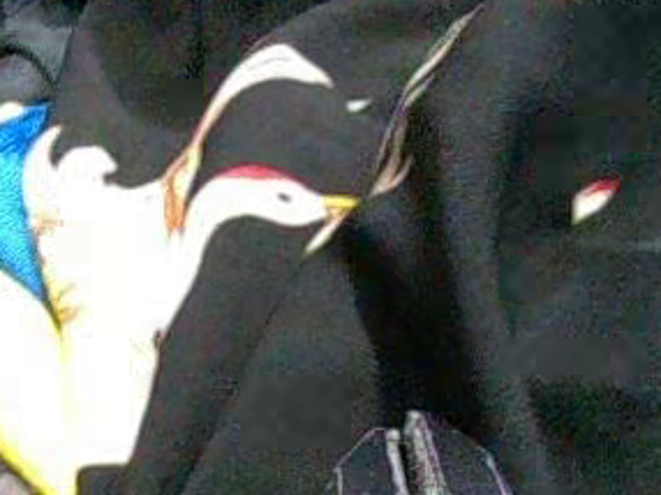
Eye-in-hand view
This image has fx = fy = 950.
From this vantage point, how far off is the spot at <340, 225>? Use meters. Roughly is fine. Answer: I'd estimate 0.13 m.
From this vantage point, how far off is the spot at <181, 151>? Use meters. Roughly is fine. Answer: I'd estimate 0.23 m.
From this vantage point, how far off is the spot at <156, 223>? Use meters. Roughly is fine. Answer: I'd estimate 0.20 m.
